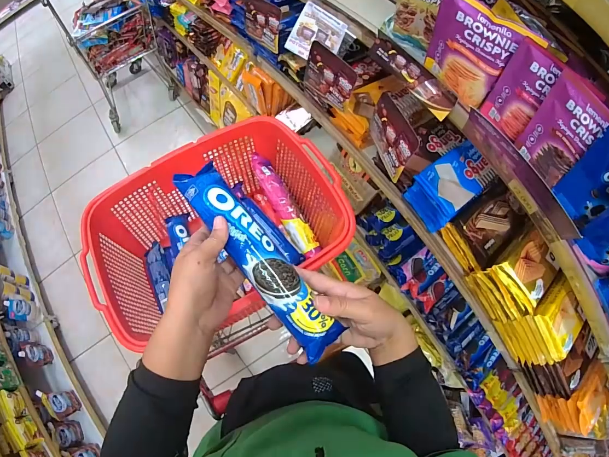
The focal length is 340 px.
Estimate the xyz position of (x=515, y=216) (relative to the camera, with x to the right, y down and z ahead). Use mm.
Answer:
(386, -29, 527)

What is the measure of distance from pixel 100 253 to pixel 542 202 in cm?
62.6

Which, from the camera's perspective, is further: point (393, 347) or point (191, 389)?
point (393, 347)

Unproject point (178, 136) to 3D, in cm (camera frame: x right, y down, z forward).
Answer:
(-52.4, -39.6, 131.9)

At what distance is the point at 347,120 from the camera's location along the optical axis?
60.0 cm

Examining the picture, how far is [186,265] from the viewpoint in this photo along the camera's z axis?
27.3 centimetres

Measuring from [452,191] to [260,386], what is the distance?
0.41 metres

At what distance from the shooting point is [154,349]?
0.25 m

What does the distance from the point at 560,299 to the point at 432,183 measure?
0.28 metres

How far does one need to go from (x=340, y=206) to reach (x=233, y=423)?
334 mm

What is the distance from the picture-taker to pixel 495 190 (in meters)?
0.53

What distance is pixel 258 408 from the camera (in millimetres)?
374

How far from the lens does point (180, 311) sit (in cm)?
25.8

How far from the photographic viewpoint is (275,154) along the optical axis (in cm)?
61.2

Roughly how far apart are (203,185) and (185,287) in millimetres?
106

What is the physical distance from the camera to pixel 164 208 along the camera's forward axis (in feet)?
1.96

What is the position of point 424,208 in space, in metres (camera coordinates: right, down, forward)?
(0.205, -0.036, 0.548)

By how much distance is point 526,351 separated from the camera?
1.475ft

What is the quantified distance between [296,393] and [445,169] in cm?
41.0
